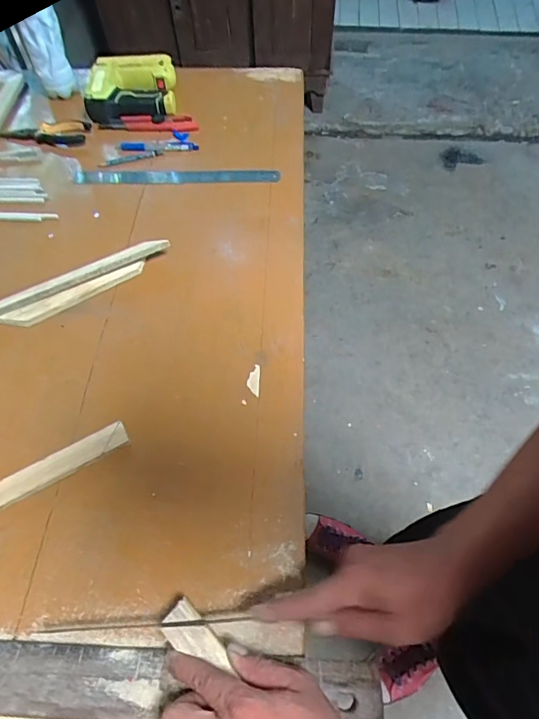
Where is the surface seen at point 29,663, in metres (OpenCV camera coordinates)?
(-0.196, 0.248, 0.372)

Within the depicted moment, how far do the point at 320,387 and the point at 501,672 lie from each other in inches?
36.42

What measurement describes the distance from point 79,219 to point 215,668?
597 mm

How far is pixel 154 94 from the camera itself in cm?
76.9

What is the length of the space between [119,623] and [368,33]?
9.143 feet

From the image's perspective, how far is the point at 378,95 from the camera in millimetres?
2125

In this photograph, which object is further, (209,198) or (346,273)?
(346,273)

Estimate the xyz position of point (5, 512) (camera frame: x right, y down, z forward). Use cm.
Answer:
(-25.7, 14.9, 44.6)

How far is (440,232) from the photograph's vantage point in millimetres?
1724

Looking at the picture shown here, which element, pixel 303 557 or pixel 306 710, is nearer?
pixel 306 710

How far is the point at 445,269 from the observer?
1668mm

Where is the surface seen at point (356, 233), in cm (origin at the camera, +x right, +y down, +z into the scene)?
(33.6, -48.8, 176.7)

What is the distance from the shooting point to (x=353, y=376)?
1438 millimetres

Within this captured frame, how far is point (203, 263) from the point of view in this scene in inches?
24.89

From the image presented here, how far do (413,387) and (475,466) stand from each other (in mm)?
288

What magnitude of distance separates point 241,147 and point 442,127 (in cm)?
171.0

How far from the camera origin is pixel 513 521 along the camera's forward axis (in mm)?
350

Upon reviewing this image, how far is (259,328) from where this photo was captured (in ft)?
1.867

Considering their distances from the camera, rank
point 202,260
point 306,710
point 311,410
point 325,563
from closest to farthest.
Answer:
point 306,710, point 202,260, point 325,563, point 311,410

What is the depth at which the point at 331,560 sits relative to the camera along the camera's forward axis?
1.115 m

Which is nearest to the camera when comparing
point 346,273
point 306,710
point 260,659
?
point 306,710

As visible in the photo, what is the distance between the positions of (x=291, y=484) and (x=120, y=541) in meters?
0.175

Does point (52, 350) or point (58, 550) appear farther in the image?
point (52, 350)
